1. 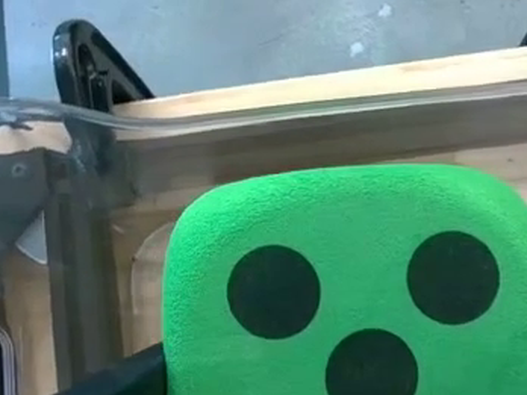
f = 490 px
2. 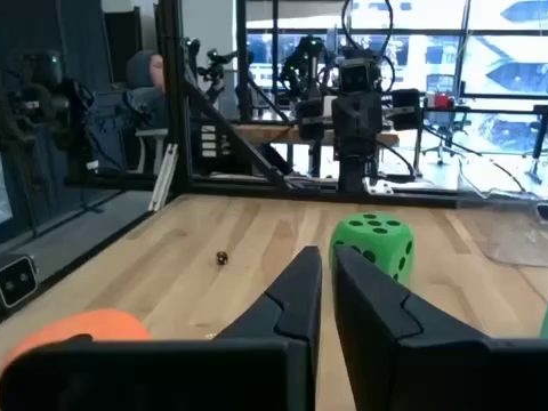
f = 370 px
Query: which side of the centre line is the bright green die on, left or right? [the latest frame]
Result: right
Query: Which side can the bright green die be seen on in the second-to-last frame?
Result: right
